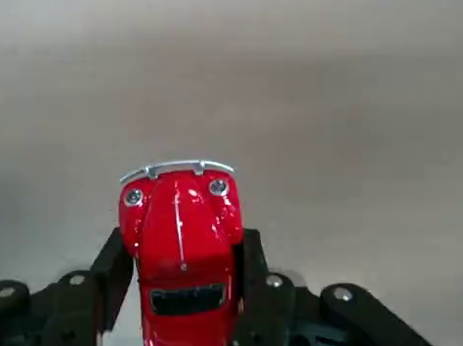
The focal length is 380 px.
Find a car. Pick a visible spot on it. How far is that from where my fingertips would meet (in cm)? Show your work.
Where the fingertips would meet: pixel (187, 246), depth ≈ 15.6 cm
Car: pixel (181, 240), depth ≈ 12.6 cm
Forward = object depth − fingertip depth = 12.6 − 15.6 = -3.0 cm
Right of the fingertips ≈ -0.1 cm
Down from the fingertips ≈ -1.2 cm
Straight-line distance = √(forward² + right² + down²) = √((-3.0)² + (-0.1)² + (-1.2)²) = 3.2 cm
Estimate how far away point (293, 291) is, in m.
0.10
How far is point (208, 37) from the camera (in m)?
0.27
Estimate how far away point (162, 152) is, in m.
0.30
